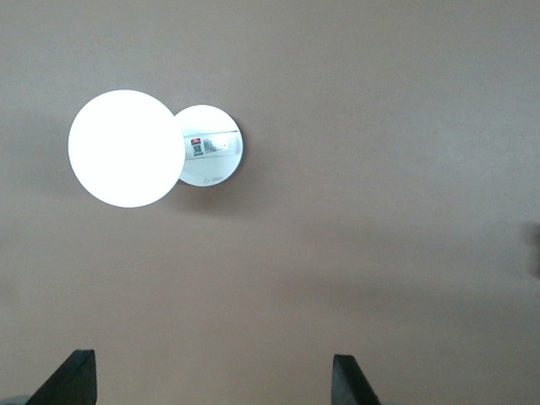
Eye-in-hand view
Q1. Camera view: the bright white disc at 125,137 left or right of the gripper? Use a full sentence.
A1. To center on the bright white disc at 125,137, the arm must translate left.

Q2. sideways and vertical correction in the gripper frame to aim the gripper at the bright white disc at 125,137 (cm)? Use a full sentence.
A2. The gripper should go 10.5 cm to the left and 12.9 cm up.

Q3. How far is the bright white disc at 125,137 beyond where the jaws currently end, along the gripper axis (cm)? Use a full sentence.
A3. Ignoring sideways offset, the bright white disc at 125,137 is ahead of the fingertips along the gripper's pointing direction by 24.9 cm.

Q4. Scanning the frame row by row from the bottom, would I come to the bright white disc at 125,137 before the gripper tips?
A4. No.

